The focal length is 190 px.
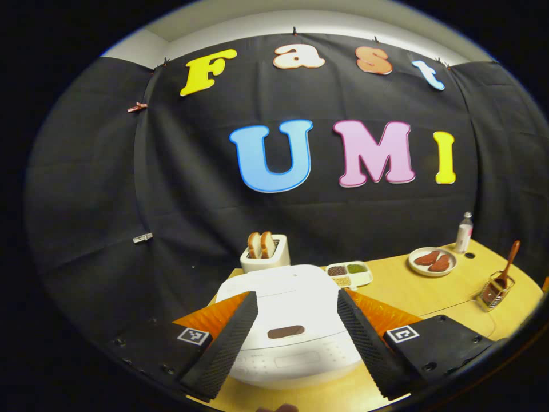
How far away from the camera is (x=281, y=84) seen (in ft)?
1.984

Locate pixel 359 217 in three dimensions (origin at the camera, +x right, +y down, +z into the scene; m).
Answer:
(0.338, 0.049, 0.667)

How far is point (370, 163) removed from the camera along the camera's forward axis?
62.1 cm

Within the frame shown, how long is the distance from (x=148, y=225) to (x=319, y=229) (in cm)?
77.3

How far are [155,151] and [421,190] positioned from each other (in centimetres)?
123.7

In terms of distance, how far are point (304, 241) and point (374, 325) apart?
2.150 feet

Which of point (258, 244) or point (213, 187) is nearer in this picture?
point (258, 244)

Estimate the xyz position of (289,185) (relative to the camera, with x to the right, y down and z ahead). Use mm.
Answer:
(57, -88, 686)

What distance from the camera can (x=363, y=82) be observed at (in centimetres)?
53.9

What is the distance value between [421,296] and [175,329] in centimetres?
58.7

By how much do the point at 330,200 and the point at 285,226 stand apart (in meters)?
0.213

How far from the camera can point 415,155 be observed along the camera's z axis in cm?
57.5

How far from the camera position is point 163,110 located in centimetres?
66.0

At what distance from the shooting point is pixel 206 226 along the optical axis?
0.753 meters

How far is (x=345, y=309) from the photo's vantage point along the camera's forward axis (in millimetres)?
110

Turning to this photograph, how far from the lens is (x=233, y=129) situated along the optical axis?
0.677m

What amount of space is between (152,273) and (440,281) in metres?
1.166

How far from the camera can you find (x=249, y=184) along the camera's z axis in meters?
0.707

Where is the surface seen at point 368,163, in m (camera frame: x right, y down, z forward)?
(0.357, -0.192, 0.623)

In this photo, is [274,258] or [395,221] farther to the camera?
[395,221]

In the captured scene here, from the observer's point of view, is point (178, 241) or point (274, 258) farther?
point (178, 241)
